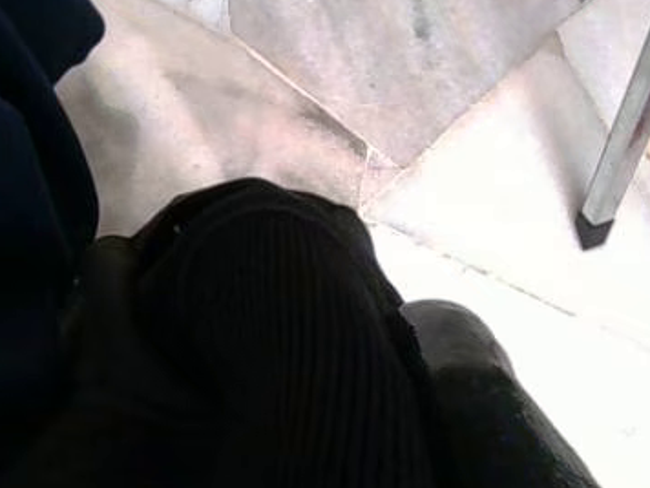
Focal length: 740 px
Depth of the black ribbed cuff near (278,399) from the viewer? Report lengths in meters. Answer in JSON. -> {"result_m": 0.061}
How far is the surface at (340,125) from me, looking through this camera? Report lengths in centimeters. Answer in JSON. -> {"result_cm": 66.9}
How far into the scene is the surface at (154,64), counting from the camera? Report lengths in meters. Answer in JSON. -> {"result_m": 0.650}
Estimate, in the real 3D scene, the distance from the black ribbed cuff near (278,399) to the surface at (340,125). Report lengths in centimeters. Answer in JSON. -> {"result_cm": 61.9}
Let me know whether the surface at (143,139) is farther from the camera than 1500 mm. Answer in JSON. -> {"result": false}
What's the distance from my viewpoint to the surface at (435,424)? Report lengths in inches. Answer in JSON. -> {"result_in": 2.5}
